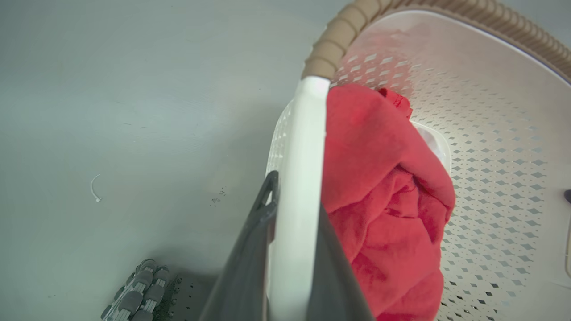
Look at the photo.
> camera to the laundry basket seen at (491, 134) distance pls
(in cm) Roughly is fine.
It's roughly 21 cm from the lens.
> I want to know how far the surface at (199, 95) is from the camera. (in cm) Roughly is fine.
I'd estimate 35 cm.
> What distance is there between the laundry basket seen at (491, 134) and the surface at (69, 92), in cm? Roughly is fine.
Close to 54 cm.
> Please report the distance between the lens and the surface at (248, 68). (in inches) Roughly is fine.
It's about 15 in away.
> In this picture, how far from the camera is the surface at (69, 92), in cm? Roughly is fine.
30 cm, roughly.
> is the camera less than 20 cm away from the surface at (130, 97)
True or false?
false
